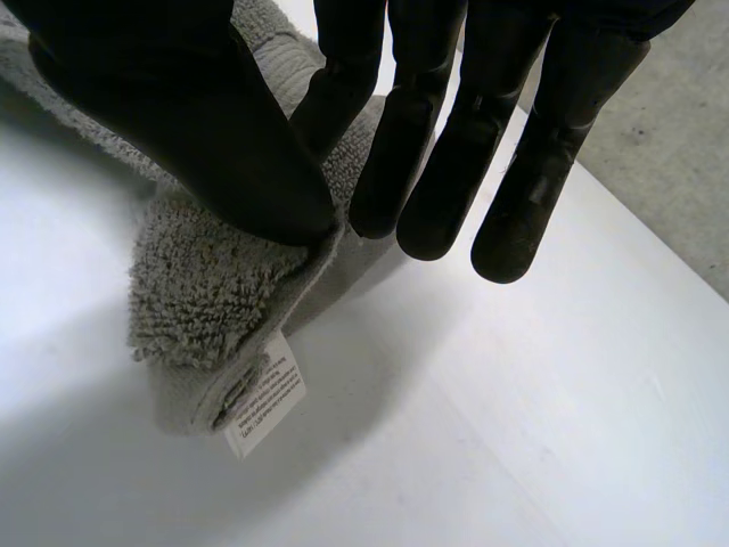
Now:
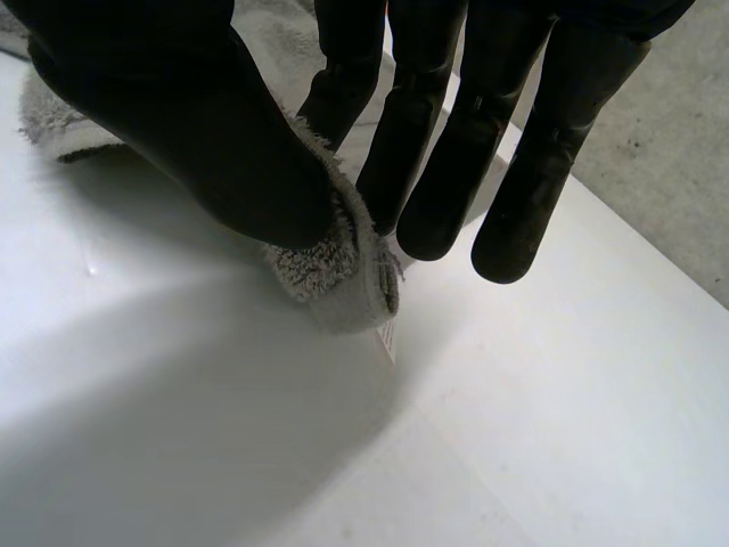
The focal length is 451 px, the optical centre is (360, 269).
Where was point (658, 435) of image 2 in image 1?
[633, 395]
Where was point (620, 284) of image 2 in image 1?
[613, 264]
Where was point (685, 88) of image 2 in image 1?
[690, 77]
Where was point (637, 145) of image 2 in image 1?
[641, 132]
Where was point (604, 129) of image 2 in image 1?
[609, 116]
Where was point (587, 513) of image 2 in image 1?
[558, 449]
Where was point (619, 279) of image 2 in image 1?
[613, 260]
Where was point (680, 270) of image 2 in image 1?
[677, 256]
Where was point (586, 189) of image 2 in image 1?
[589, 175]
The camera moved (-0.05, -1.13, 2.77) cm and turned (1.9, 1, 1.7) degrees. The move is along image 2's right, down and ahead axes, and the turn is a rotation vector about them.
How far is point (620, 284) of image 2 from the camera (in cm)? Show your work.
Same point in image 1: (613, 264)
Lens distortion: small
Corrected for the turn = (613, 264) rotated by (-1.9, -1, -1.7) degrees = (603, 272)
Parallax in x = 603 - 620 = -17 px
Pixels from centre = 603 - 360 = 243 px
Depth = (focal length * move right - pixels from centre * move ahead) / parallax = (451 * (-0.05) - 243 * 2.77) / (-17) = (-22.55 - 673.11) / (-17) = -695.66 / (-17) = 40.9 cm
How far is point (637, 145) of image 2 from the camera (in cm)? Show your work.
Same point in image 1: (641, 132)
Lens distortion: small
Corrected for the turn = (641, 132) rotated by (-1.9, -1, -1.7) degrees = (624, 142)
Parallax in x = 624 - 637 = -13 px
Pixels from centre = 624 - 360 = 264 px
Depth = (focal length * move right - pixels from centre * move ahead) / parallax = (451 * (-0.05) - 264 * 2.77) / (-13) = (-22.55 - 731.28) / (-13) = -753.83 / (-13) = 58.0 cm
